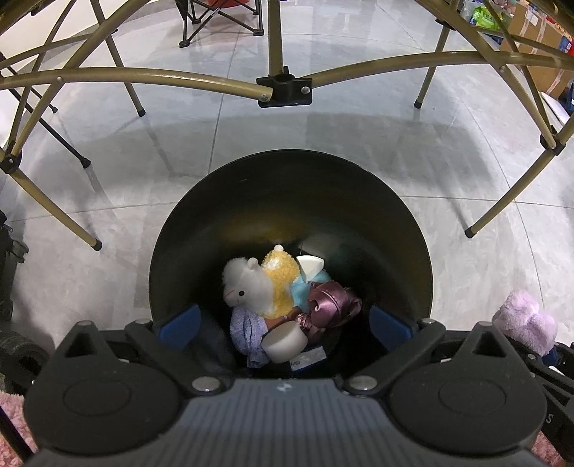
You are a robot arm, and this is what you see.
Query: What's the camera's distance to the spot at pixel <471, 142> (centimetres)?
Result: 61.7 centimetres
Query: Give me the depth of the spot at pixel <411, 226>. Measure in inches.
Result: 8.0 inches
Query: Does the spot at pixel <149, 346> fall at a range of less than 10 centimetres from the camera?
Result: yep
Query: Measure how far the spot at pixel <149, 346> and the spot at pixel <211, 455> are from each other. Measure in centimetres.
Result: 4.9 centimetres
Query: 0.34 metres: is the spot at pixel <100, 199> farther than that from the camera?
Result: yep
